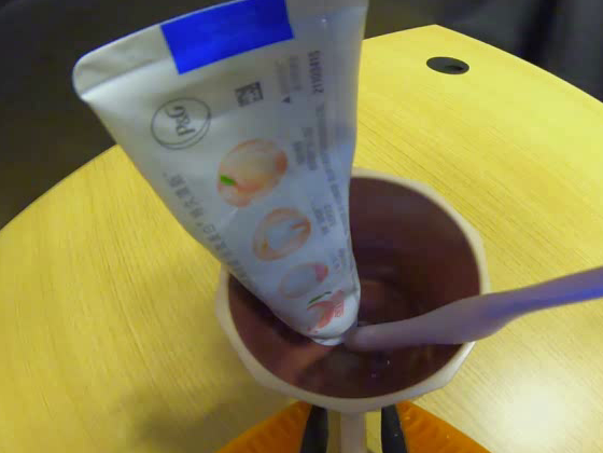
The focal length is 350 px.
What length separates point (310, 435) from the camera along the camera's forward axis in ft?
0.325

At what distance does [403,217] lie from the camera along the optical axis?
112 millimetres

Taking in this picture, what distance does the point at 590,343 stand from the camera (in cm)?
15.1

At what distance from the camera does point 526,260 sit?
0.196 meters

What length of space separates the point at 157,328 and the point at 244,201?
18.4 cm

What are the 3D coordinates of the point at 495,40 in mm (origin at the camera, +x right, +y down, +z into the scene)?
(346, -416, 493)

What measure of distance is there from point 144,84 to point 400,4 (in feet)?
1.564

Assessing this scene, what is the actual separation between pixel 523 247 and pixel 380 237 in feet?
0.467

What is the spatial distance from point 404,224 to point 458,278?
2.8cm

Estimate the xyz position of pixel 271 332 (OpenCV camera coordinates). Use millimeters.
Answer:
(-11, 39, 109)

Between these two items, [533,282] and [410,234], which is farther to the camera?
[533,282]

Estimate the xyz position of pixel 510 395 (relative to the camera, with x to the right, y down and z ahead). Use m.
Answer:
(0.116, 0.109, 0.148)

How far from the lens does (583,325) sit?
16.0cm

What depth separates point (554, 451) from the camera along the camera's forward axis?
11.8 cm

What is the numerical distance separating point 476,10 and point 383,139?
16.32 inches

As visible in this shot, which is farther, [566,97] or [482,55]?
[482,55]

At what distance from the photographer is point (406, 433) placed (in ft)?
0.306

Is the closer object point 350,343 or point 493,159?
point 350,343

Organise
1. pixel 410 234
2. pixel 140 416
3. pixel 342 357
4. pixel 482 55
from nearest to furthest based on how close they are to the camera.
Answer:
pixel 410 234, pixel 342 357, pixel 140 416, pixel 482 55

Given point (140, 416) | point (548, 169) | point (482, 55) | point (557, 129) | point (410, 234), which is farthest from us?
point (482, 55)

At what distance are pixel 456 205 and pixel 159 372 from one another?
241 mm

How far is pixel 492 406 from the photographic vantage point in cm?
14.7

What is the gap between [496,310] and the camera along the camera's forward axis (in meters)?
0.059
